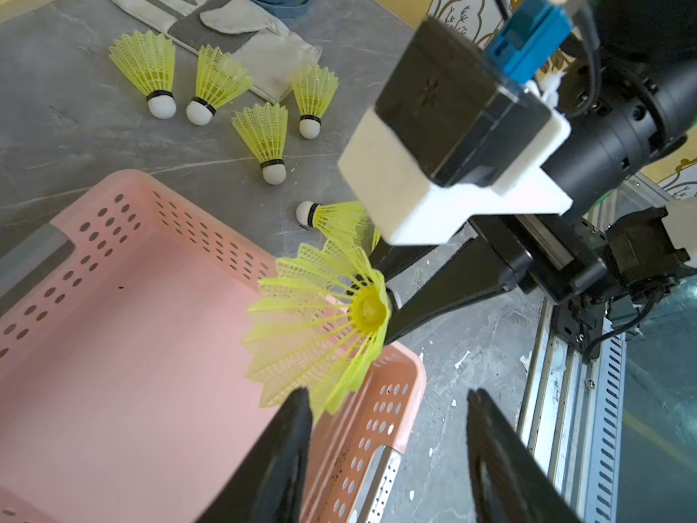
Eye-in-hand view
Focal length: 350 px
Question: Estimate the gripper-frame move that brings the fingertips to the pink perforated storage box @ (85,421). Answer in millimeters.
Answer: It's 226 mm left, 164 mm down and 105 mm forward.

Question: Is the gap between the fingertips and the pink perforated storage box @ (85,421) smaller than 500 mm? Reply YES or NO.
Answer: YES

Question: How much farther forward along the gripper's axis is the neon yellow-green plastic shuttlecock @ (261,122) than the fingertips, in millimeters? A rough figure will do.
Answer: About 319 mm.

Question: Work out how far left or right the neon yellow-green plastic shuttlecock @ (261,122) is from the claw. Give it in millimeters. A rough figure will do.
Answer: About 133 mm left, I think.

